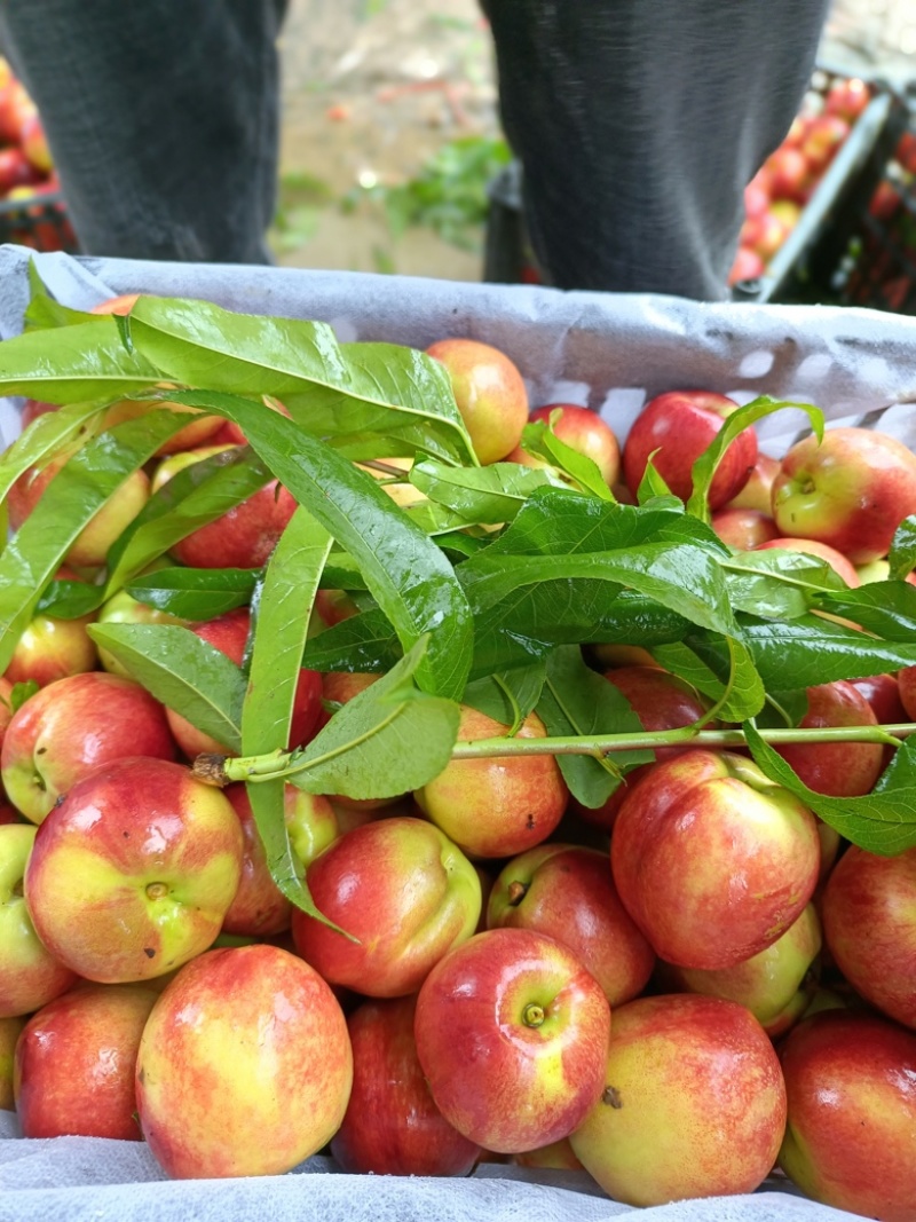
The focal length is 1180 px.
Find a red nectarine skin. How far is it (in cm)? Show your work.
Position in the image: (242, 1065)
Opposite edges: (194, 1179), (289, 953)
Span in pixels = √((289 - 194)² + (1179 - 953)²) = 245 px
Actual span ≈ 6.8 cm
Distance from the camera = focal length · actual span / span in pixels = 1180 · 6.8 / 245 = 32.8 cm
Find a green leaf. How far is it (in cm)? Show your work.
Position in the image: (282, 685)
Opposite edges: (278, 887), (300, 509)
Span in pixels = √((300 - 278)² + (887 - 509)²) = 379 px
Actual span ≈ 10.7 cm
Distance from the camera = focal length · actual span / span in pixels = 1180 · 10.7 / 379 = 33.3 cm
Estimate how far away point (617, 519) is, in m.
0.334
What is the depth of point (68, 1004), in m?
0.362
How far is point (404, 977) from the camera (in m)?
0.364
